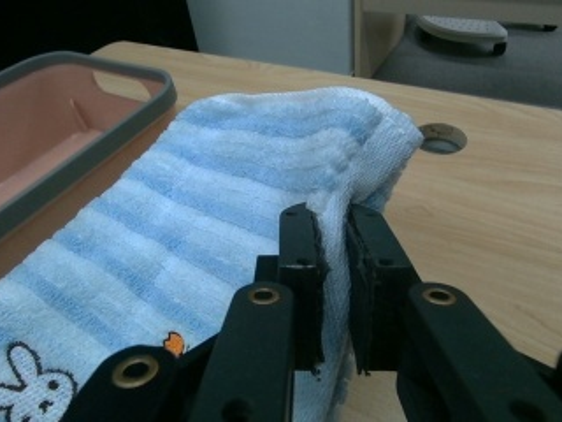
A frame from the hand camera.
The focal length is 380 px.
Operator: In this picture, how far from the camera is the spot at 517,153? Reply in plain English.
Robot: Maybe 324 mm.
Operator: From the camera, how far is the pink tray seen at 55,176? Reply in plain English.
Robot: Depth: 242 mm.
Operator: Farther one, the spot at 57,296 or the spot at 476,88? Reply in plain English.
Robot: Looks like the spot at 476,88.
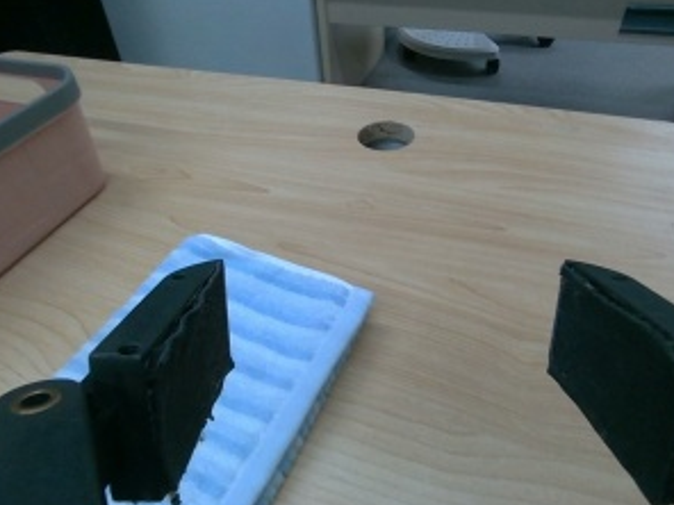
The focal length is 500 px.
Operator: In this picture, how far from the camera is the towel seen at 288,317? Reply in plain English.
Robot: Maybe 265 mm.
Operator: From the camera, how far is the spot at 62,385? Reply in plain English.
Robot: Depth: 67 mm.
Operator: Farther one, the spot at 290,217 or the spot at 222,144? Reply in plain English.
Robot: Looks like the spot at 222,144.
